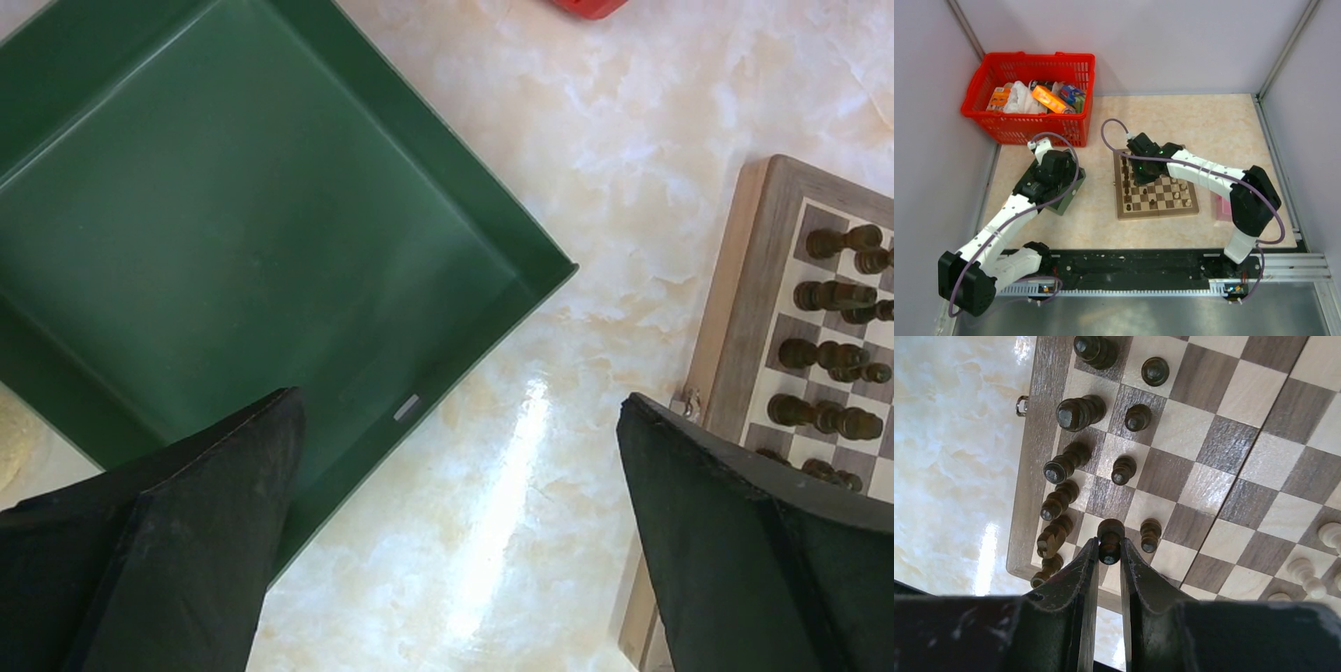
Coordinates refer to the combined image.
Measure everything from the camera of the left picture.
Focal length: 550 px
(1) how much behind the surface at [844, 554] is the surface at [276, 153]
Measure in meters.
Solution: 0.195 meters, approximately.
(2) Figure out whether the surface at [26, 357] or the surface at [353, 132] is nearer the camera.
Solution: The surface at [26, 357] is closer.
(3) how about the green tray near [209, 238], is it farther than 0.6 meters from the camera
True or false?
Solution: False
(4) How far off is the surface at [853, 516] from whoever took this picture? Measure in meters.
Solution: Somewhere near 0.068 meters.
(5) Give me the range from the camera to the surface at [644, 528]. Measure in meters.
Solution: The depth is 0.127 meters.
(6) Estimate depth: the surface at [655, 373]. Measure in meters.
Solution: I'd say 0.306 meters.
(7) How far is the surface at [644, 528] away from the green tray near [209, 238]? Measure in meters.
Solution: Around 0.220 meters, point to point.
